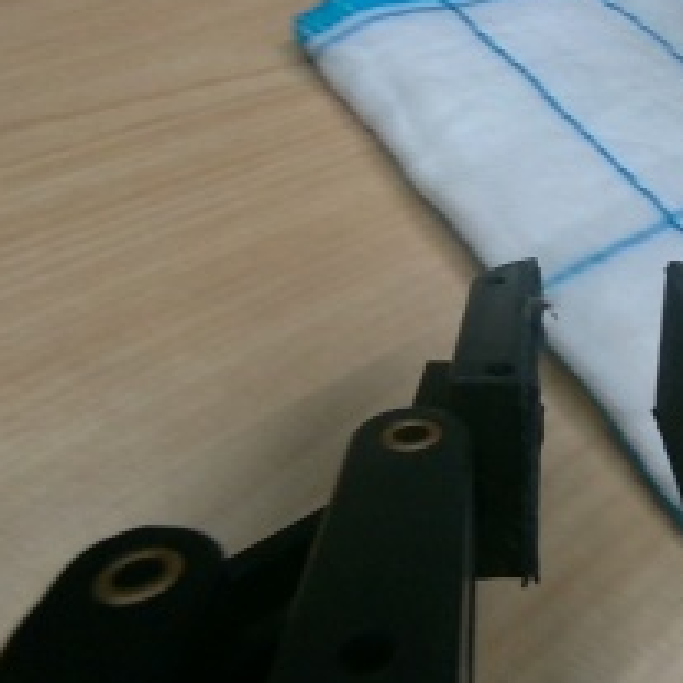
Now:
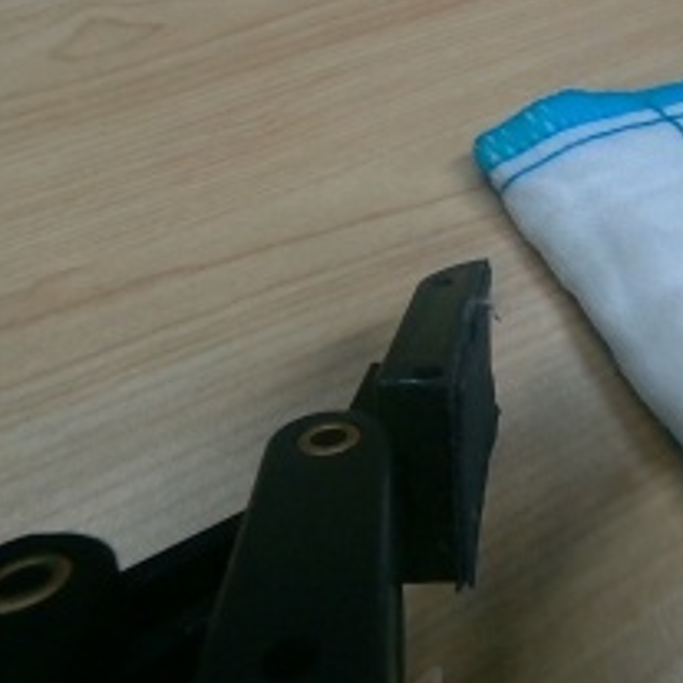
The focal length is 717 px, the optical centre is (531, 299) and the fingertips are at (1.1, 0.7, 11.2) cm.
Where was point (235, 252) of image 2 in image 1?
[99, 105]
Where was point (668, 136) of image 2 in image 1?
[448, 17]
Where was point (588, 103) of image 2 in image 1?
out of view
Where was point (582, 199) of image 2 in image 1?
[377, 60]
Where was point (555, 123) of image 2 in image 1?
[356, 6]
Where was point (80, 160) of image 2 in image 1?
out of view
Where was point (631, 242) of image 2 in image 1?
[419, 90]
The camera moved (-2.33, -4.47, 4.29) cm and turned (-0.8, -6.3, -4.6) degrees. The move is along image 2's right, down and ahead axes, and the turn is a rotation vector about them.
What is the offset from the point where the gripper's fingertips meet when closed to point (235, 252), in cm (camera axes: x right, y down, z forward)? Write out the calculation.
Same point in image 1: (99, 105)
Lens distortion: small
With the camera's turn undone = (99, 105) rotated by (0.8, 6.3, 4.6) degrees = (215, 76)
Disparity in y = 76 - 252 = -176 px
Pixels from centre = 76 - 299 = -223 px
Depth = (focal length * move down - pixels from centre * move ahead) / disparity = (717 * (-4.47) - (-223) * 4.29) / (-176) = (-3204.99 - (-956.67)) / (-176) = -2248.32 / (-176) = 12.8 cm
Right of the camera = (x - centre x) * depth / focal length = (235 - 531) * 12.8 / 717 = -5.3 cm
Down from the camera = (y - centre y) * depth / focal length = (252 - 299) * 12.8 / 717 = -0.8 cm
From the fingertips = (right, down, depth) - fingertips = (-5.3, -0.8, 12.8) - (1.1, 0.7, 11.2) = (-6.4, -1.5, 1.6) cm
Between the fingers? no
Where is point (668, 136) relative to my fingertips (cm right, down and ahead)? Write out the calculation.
Same point in image 1: (448, 17)
Lens distortion: small
With the camera's turn undone = (448, 17) rotated by (0.8, 6.3, 4.6) degrees = (550, 4)
Disparity in y = 4 - 136 = -132 px
Pixels from centre = 4 - 299 = -295 px
Depth = (focal length * move down - pixels from centre * move ahead) / disparity = (717 * (-4.47) - (-295) * 4.29) / (-132) = (-3204.99 - (-1265.55)) / (-132) = -1939.44 / (-132) = 14.7 cm
Right of the camera = (x - centre x) * depth / focal length = (668 - 531) * 14.7 / 717 = 2.8 cm
Down from the camera = (y - centre y) * depth / focal length = (136 - 299) * 14.7 / 717 = -3.3 cm
From the fingertips = (right, down, depth) - fingertips = (2.8, -3.3, 14.7) - (1.1, 0.7, 11.2) = (1.7, -4.0, 3.5) cm
Between the fingers? no
